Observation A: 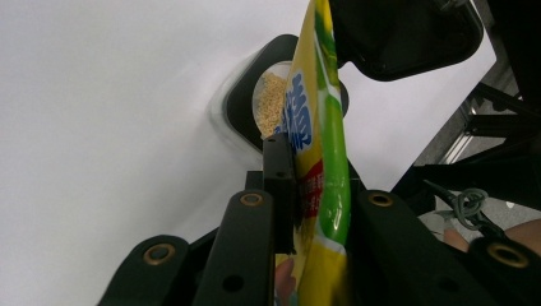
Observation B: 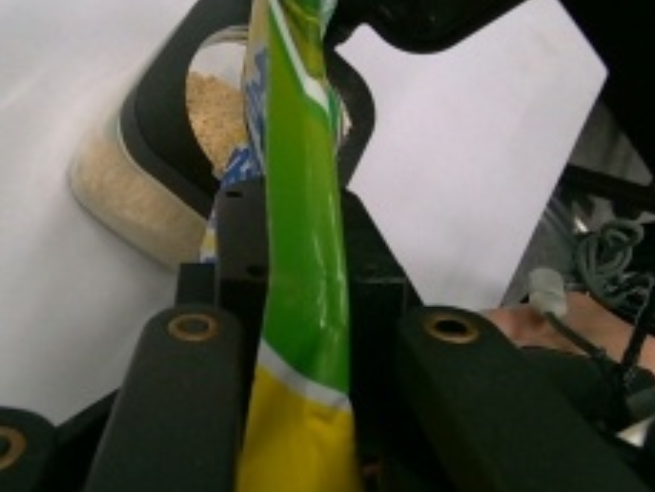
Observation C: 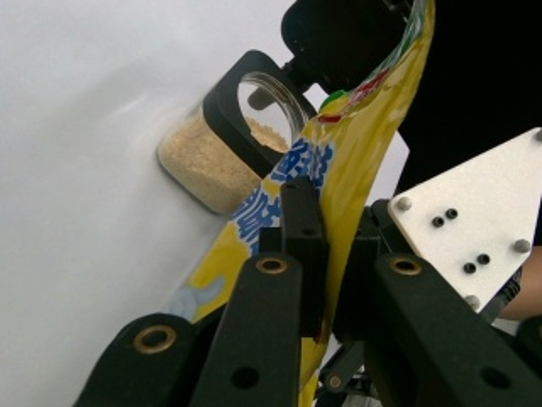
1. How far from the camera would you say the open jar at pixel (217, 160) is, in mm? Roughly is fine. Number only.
234
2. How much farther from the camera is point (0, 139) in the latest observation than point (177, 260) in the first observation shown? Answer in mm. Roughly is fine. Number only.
145
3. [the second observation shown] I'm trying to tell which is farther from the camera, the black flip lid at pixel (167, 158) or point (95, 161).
point (95, 161)
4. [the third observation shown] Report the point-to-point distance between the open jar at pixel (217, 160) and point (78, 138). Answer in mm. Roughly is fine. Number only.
87
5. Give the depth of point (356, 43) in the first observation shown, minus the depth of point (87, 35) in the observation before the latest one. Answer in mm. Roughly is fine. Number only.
-71
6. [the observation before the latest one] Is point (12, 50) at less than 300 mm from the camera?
yep
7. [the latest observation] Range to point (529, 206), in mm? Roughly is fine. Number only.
156
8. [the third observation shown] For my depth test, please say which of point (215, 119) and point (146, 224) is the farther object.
point (146, 224)
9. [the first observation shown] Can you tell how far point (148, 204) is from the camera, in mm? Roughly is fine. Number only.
235
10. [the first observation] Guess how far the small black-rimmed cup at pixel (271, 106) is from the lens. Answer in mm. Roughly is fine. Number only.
180
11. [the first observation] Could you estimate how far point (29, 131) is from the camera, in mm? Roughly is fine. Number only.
198
